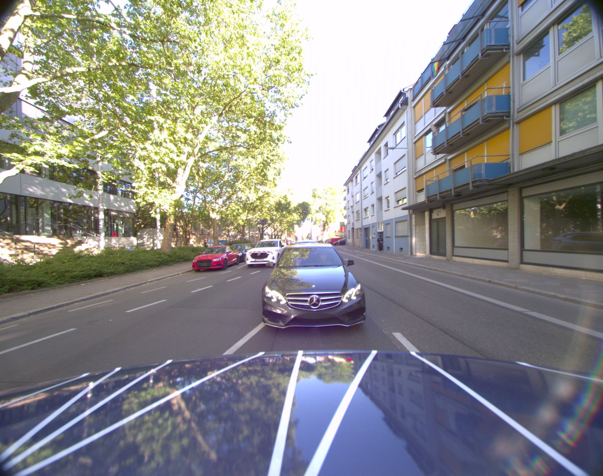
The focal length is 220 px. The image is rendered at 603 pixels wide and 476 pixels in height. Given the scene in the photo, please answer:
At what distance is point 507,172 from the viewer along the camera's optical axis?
9.06 m

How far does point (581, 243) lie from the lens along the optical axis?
1269 centimetres

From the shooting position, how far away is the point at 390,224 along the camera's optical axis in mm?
22279

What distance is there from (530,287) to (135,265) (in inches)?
637

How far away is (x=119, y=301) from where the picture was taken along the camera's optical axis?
6.93 meters

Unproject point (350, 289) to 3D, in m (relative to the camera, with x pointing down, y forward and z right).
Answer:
(0.88, 3.69, 0.84)

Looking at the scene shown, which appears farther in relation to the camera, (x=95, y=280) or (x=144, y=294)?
(x=95, y=280)

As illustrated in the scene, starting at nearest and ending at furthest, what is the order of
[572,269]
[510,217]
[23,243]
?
[572,269], [510,217], [23,243]

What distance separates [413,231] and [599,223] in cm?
956

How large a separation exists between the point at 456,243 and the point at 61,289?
728 inches

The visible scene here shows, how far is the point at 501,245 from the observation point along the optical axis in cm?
1274

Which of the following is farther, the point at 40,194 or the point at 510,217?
the point at 40,194

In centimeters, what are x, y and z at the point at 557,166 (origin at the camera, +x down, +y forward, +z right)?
(-217, 664, 774)

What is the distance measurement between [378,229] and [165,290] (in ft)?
75.5

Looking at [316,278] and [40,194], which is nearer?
[316,278]

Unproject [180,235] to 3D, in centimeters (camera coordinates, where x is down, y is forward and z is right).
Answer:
(-37, 4232, -2346)

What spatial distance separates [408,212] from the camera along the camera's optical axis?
18.1m

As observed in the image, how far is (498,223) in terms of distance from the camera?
12.8 metres

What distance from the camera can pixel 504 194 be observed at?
9481mm

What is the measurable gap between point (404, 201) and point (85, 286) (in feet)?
75.1

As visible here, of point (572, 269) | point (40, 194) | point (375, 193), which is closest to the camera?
point (572, 269)

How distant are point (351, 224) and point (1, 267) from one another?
1524 inches

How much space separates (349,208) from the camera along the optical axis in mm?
42024
